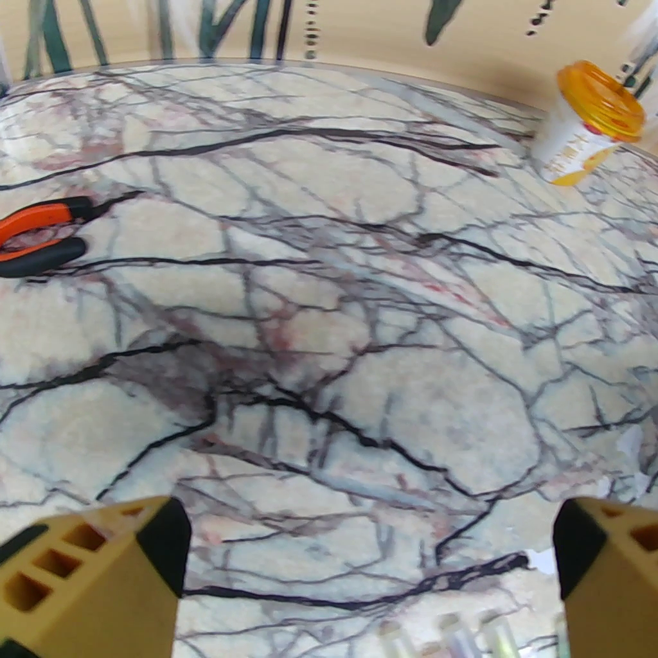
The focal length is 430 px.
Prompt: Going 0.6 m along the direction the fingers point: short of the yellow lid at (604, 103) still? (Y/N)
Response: N.

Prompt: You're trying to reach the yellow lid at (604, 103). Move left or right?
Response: Right.

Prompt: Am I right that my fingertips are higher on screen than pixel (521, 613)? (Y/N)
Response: Y.

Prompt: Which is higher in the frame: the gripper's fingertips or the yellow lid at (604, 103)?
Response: The yellow lid at (604, 103).

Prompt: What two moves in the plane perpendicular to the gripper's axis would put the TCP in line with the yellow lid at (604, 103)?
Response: Right: 0.205 m; up: 0.110 m.

